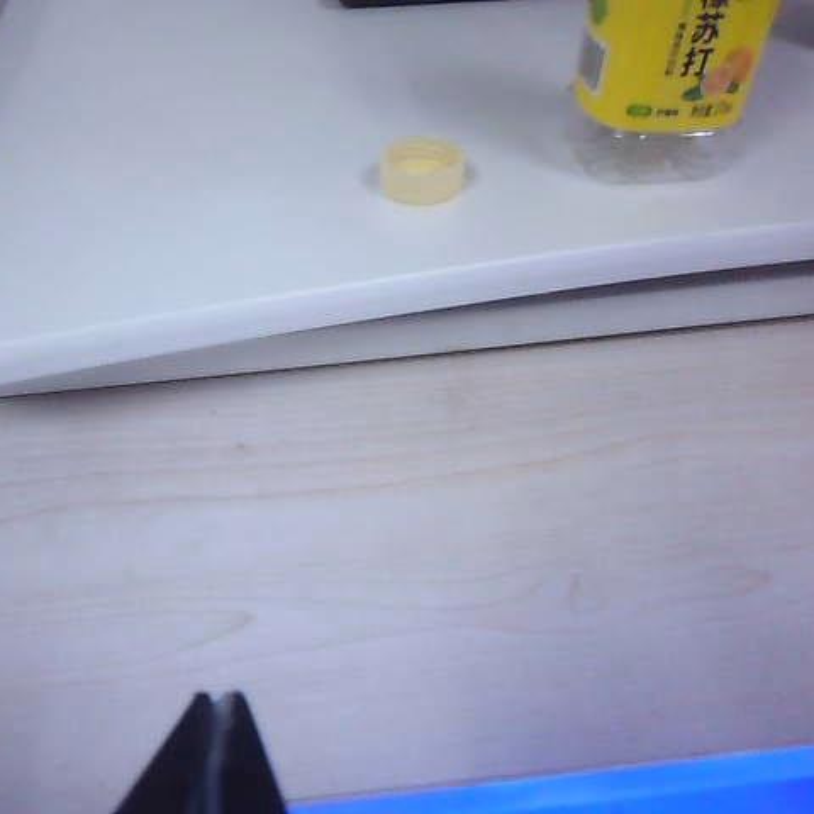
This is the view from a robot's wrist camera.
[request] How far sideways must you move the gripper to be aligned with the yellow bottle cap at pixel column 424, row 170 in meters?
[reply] right by 0.056 m
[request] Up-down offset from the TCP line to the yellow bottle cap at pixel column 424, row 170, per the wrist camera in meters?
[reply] up by 0.015 m
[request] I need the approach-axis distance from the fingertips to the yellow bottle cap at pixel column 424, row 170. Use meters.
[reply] 0.243 m
